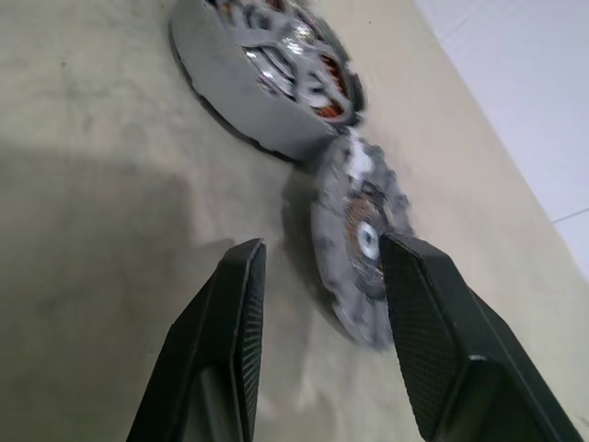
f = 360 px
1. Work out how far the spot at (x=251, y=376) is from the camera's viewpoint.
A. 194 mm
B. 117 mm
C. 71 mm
C.
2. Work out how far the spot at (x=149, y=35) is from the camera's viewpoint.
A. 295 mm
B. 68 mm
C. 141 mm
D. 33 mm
C.
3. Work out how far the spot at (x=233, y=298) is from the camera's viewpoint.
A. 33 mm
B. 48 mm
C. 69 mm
C.
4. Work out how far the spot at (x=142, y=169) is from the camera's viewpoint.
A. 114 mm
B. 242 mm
A.
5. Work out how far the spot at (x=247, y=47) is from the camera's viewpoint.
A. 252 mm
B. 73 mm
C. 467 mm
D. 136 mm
D.
